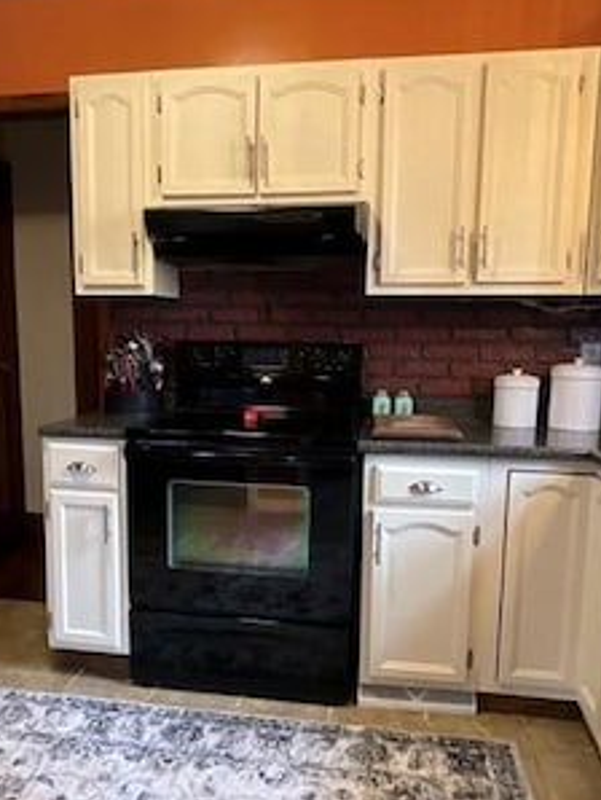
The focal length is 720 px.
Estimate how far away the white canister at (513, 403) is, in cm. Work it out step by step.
Opposite edges: (516, 367), (516, 431)
True span ~ 22.5 cm
Apparent span = 431 - 367 = 64 px
Distance = focal length * true span / apparent span = 720 * 22.5 / 64 = 253.1 cm
